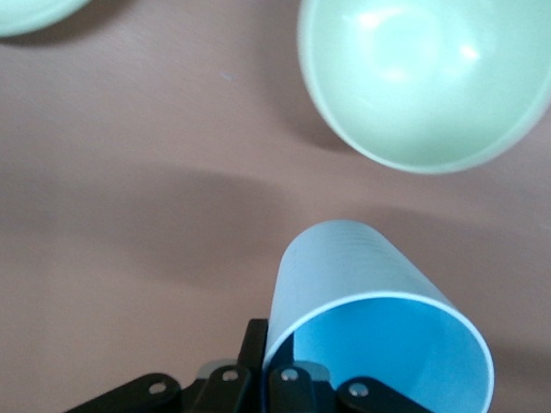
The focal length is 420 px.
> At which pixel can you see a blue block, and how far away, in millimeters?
Blue block not visible
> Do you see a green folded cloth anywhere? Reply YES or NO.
NO
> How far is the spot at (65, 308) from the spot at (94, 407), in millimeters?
224
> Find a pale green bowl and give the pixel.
(436, 48)
